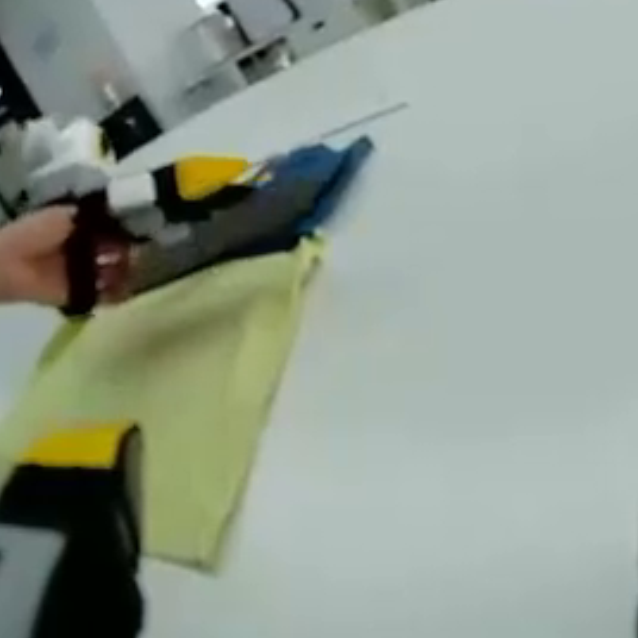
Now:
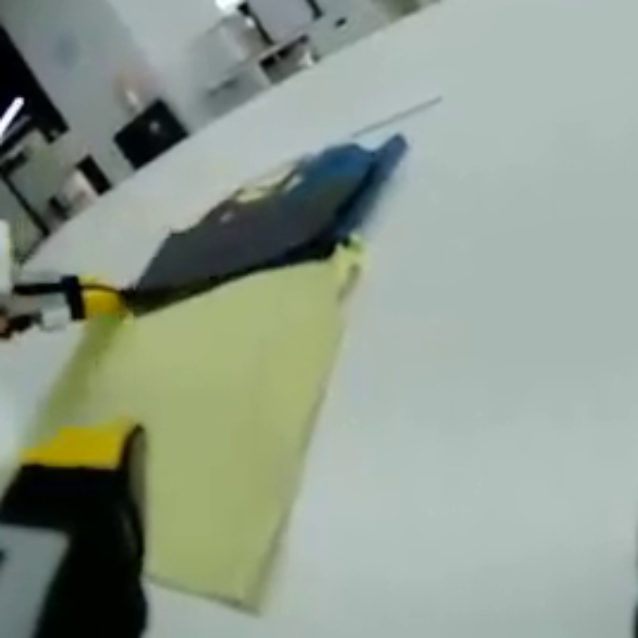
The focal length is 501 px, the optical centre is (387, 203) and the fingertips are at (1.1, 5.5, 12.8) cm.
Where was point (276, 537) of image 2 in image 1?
[235, 502]
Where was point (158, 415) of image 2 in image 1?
[129, 399]
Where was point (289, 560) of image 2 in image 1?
[246, 523]
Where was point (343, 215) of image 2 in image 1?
[309, 211]
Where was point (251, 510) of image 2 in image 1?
[212, 480]
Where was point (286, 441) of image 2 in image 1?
[246, 418]
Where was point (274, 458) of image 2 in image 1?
[234, 433]
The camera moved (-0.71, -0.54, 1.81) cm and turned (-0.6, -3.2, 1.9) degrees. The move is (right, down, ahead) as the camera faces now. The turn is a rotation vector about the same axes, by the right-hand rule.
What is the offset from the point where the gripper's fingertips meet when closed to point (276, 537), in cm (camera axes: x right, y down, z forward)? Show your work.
Match in image 1: (235, 502)
Lens distortion: too large to triangulate
Estimated depth ≈ 17.8 cm
Right of the camera ≈ -4.8 cm
Down from the camera ≈ 14.4 cm
Offset = (right, down, depth) - fingertips = (-4.8, 14.4, 17.8) - (1.1, 5.5, 12.8) = (-5.9, 8.9, 5.0) cm
Between the fingers? no
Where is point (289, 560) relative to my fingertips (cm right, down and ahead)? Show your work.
Match in image 1: (246, 523)
Lens distortion: too large to triangulate
Estimated depth ≈ 16.5 cm
Right of the camera ≈ -4.0 cm
Down from the camera ≈ 14.7 cm
Offset = (right, down, depth) - fingertips = (-4.0, 14.7, 16.5) - (1.1, 5.5, 12.8) = (-5.1, 9.2, 3.7) cm
Between the fingers? no
